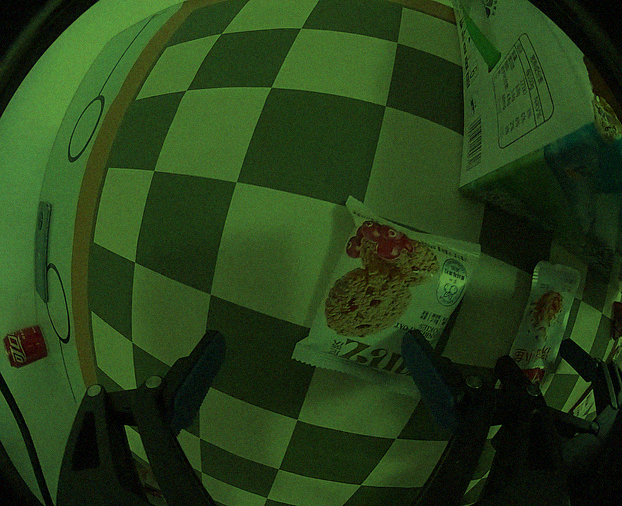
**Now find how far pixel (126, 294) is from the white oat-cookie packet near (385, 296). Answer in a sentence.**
It's about 188 mm.

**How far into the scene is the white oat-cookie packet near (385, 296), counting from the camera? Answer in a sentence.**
It's roughly 110 mm from the lens.

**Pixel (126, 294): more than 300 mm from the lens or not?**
No

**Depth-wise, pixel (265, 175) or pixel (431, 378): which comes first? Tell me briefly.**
Pixel (431, 378).

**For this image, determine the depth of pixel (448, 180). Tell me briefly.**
Roughly 116 mm.

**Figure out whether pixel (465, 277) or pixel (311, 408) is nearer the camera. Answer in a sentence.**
Pretty sure it's pixel (465, 277).

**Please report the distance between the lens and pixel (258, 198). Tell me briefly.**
Close to 130 mm.

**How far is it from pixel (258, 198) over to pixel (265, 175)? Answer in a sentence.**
The distance is about 14 mm.

